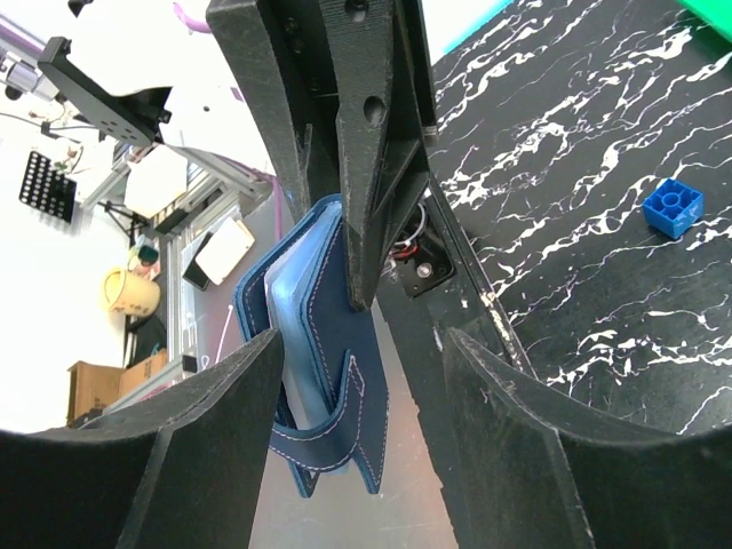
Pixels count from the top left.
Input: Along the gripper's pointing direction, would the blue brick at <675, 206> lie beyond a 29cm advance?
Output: No.
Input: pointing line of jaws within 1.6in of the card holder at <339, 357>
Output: Yes.
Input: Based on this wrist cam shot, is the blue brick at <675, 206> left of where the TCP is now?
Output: No.
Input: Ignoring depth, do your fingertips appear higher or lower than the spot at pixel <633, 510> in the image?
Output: Higher.
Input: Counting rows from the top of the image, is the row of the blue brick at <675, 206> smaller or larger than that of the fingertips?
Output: Smaller.
